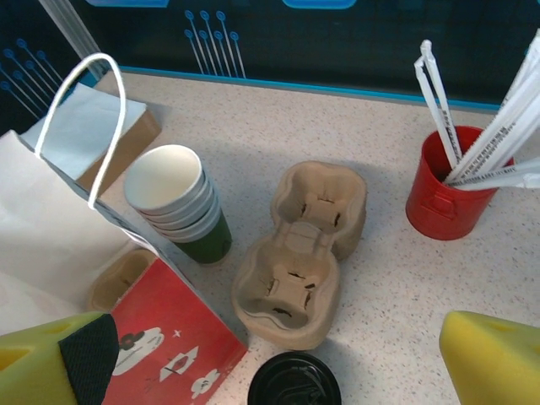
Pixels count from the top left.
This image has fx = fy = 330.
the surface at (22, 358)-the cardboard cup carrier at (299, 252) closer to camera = the surface at (22, 358)
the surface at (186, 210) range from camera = 13.6 inches
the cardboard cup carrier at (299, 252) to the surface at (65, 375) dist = 11.6 inches
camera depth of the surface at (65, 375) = 2.9 inches
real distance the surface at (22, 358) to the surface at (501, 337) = 4.0 inches
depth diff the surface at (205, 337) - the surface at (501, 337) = 8.7 inches
